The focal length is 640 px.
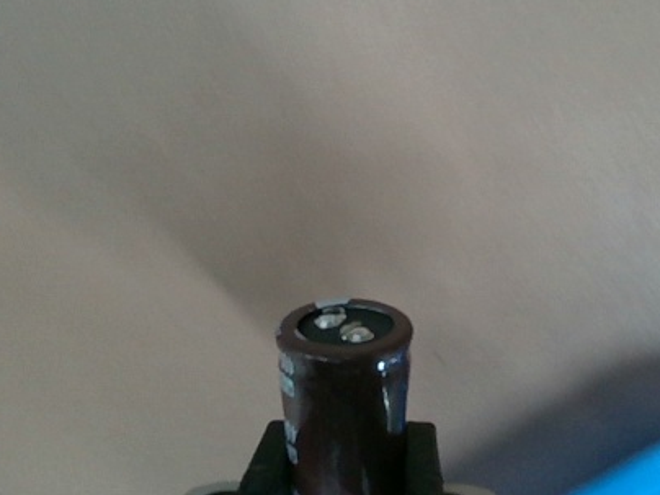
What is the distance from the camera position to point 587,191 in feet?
0.63

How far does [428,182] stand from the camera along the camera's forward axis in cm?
20.0

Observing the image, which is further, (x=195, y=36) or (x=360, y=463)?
(x=195, y=36)

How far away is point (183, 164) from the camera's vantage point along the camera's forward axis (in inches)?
8.40

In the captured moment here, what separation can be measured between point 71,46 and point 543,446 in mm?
209

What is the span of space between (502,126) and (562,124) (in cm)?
1.8

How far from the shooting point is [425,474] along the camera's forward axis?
133mm

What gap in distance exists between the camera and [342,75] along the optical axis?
195 mm

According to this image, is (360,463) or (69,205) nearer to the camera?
(360,463)

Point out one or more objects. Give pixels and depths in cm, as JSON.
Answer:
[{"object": "electrolytic capacitor", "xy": [345, 440], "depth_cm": 12.8}]

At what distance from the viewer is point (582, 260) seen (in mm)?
198

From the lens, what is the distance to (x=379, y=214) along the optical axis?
0.677 feet

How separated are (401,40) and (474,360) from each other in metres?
0.11

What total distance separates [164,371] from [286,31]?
129mm

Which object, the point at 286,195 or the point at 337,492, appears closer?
the point at 337,492

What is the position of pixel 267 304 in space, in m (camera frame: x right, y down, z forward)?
(-0.021, 0.020, 0.223)

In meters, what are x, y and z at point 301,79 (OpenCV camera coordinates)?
(-0.009, -0.052, 0.198)

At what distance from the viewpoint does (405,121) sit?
19.6 centimetres
